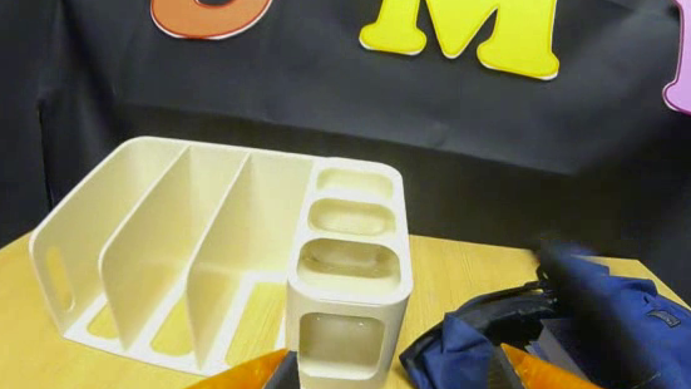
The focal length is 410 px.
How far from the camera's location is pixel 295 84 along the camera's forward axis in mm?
656

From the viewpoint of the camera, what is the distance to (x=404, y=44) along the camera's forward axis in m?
0.612

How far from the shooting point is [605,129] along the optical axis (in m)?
0.582

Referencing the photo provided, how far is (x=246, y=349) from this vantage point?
0.388 m

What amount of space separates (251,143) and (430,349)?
496mm

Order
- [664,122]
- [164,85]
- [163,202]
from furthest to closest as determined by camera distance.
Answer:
[164,85], [664,122], [163,202]

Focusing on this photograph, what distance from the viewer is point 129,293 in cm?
34.6

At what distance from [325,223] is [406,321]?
6.97 inches

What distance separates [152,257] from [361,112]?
420mm

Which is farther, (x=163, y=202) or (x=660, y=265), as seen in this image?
(x=660, y=265)

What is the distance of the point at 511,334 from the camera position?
0.392 meters

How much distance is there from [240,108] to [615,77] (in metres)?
0.661

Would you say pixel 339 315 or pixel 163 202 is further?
pixel 163 202

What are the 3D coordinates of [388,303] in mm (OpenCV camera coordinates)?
(31, 93, 290)

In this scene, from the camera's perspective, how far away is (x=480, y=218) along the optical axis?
684mm

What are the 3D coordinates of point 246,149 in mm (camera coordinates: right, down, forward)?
(-120, -60, 471)

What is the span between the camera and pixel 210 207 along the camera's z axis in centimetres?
48.9

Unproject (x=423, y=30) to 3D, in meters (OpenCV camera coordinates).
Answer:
(0.120, -0.306, 0.600)

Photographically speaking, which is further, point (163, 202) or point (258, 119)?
point (258, 119)

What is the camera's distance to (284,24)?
0.630 meters

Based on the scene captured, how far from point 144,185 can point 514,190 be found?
1.913 ft

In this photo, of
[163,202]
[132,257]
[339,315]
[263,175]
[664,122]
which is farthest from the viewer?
[664,122]

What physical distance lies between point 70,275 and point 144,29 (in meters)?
0.566
